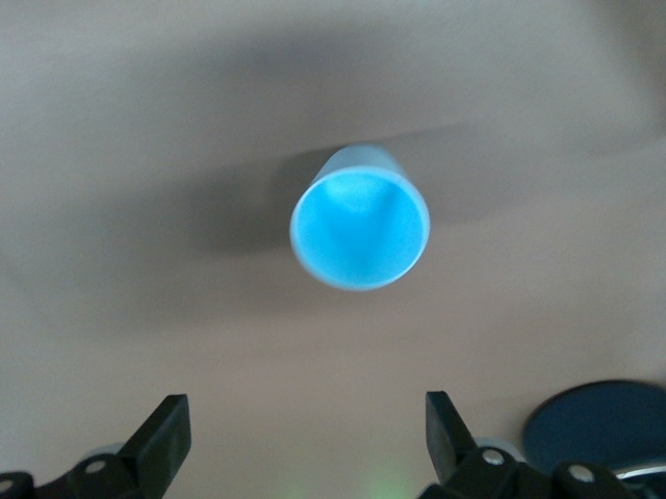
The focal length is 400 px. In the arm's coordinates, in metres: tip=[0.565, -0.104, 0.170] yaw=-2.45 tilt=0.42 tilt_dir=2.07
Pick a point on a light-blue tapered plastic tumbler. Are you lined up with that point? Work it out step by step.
Light-blue tapered plastic tumbler: pixel (359, 231)
Where the gripper would land: (329, 269)
Gap right in the picture ~ 0.017 m
Gap up in the picture ~ -0.003 m
Picture right, in the arm's axes = (cos(yaw), sin(yaw)) = (cos(-2.45), sin(-2.45)) = (-0.770, -0.638)
Picture up, in the arm's axes = (-sin(yaw), cos(yaw)) = (0.638, -0.770)
Move = gap right * picture right + gap up * picture up = 0.017 * (-0.770, -0.638) + (-0.003) * (0.638, -0.770) = (-0.015, -0.009) m
New position = tip + move = (0.565, -0.104) + (-0.015, -0.009) = (0.550, -0.113) m
Distance to move = sqrt((-0.015)**2 + (-0.009)**2) = 0.017 m
Lined up (within 0.02 m)? 0.017 < 0.02, so yes
